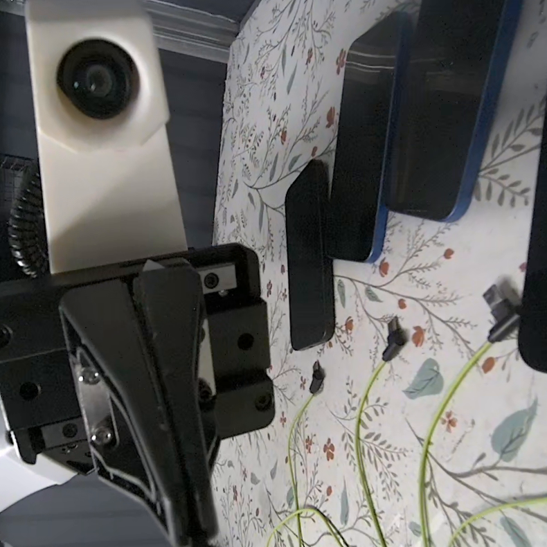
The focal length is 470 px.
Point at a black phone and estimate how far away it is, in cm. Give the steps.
Position in the image: (305, 196)
Opposite edges: (304, 167), (314, 346)
Size in the image = sqrt((314 - 304)**2 + (346 - 167)**2) = 179 px
True size ~ 15.1 cm
Distance = focal length * true size / size in the image = 470 * 15.1 / 179 = 39.6 cm
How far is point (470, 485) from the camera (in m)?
0.229
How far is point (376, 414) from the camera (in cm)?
30.8
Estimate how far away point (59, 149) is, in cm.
13.8
